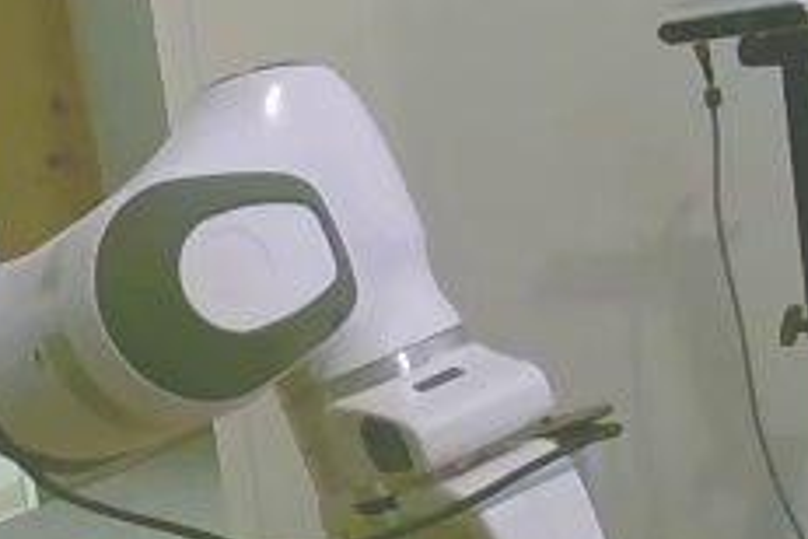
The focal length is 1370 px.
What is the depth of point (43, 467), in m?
0.61
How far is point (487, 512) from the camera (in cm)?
50.9
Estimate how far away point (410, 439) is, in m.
0.52
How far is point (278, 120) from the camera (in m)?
0.55
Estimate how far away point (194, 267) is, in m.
0.50
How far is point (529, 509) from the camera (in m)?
0.51
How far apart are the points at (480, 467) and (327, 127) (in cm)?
15.4
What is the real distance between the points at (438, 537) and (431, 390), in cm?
6.7
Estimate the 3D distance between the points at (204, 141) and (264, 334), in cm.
9.1
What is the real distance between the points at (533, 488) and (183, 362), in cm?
13.9
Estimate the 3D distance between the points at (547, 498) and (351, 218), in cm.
13.8
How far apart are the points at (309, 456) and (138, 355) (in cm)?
11.8
